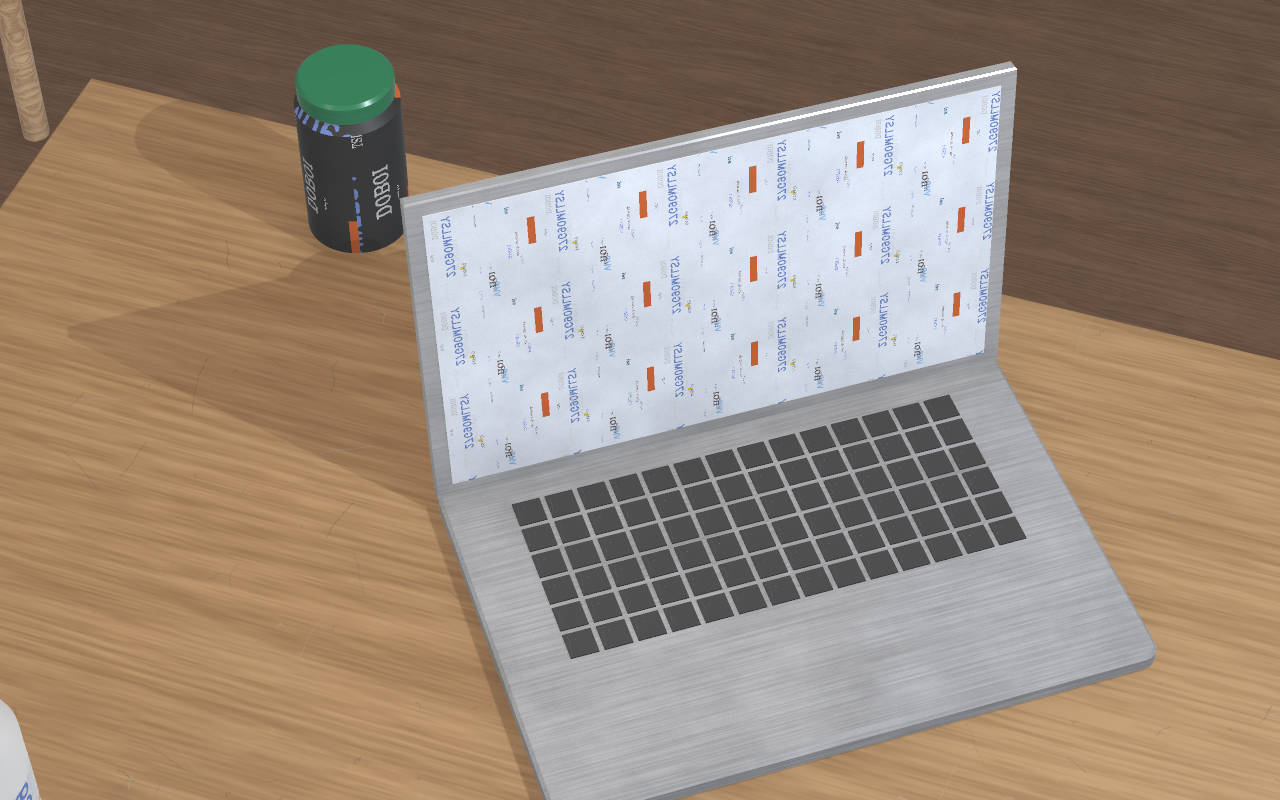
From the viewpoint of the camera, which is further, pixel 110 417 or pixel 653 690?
pixel 110 417

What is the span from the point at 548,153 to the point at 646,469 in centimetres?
134.6

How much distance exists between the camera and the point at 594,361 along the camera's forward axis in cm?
148.0

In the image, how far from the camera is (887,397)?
5.118 feet

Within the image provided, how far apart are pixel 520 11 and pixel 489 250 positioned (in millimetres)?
1616

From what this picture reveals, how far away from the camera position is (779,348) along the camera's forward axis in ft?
4.981

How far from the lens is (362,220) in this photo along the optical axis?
63.97 inches

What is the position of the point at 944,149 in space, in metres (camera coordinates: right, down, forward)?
(0.165, -0.135, 1.462)

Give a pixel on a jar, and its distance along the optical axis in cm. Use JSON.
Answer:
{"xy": [351, 147], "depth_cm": 158.0}

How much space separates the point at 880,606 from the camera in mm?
1460

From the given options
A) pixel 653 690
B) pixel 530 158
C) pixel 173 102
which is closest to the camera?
pixel 653 690

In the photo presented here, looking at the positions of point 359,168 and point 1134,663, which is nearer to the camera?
point 1134,663

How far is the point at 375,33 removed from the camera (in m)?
2.959

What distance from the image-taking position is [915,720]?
1.411 meters

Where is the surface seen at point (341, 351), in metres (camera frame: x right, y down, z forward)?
(-0.177, -0.029, 1.599)

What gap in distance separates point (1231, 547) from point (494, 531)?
409 millimetres

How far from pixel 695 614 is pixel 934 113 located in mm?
297

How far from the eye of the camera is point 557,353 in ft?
4.816
